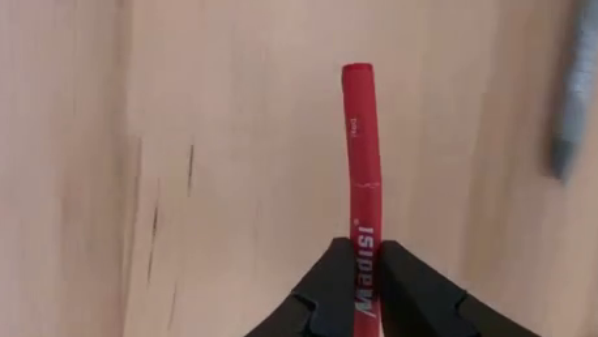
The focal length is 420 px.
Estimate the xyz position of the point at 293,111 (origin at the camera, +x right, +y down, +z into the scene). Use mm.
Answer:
(-2, -18, 134)

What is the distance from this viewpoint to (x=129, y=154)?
0.136m

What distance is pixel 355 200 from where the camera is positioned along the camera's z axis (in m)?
0.098

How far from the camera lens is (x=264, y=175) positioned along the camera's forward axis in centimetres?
13.5

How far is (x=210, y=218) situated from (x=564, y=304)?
0.400 feet

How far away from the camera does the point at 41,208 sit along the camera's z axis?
138 millimetres

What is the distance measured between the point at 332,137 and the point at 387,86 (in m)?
0.023

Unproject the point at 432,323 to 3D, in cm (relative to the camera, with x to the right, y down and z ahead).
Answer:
(2.1, 2.5, 6.5)

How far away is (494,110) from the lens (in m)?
0.132

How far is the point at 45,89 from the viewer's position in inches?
5.34

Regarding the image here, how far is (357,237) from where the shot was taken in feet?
0.320

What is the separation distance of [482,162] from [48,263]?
0.466 feet

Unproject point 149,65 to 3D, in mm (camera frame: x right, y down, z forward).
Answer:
(-45, -31, 134)

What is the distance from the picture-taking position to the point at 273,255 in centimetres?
13.7

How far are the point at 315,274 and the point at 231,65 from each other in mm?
76

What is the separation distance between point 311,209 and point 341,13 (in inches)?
2.41

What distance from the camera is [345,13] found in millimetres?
131

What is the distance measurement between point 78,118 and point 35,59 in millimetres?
21
